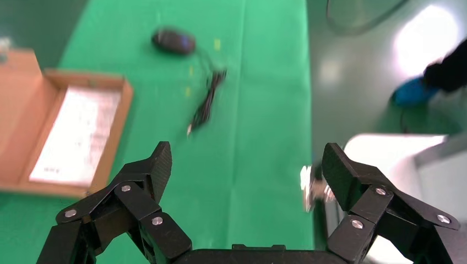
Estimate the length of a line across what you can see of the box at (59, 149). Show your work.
Real size ≈ 24.7 cm
Edge pixels: (55, 194), (67, 71)
Size in the image = √((67 − 55)² + (194 − 71)²) = 124 px
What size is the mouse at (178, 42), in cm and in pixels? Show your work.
Real size ≈ 9.8 cm
Edge pixels: (153, 34), (194, 48)
Size in the image = √((194 − 153)² + (48 − 34)²) = 43 px
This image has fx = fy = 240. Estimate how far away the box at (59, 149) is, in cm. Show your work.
Distance = focal length × real size / size in the image = 240 × 24.7 / 124 = 47.8 cm
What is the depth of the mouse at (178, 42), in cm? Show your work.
Distance = focal length × real size / size in the image = 240 × 9.8 / 43 = 54.7 cm
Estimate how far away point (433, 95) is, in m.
0.472
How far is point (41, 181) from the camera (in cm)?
44.0
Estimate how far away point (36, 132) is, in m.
0.464
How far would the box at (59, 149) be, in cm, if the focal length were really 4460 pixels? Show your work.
Distance = focal length × real size / size in the image = 4460 × 24.7 / 124 = 888.4 cm
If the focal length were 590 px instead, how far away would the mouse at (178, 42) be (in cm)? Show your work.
Distance = focal length × real size / size in the image = 590 × 9.8 / 43 = 134.5 cm
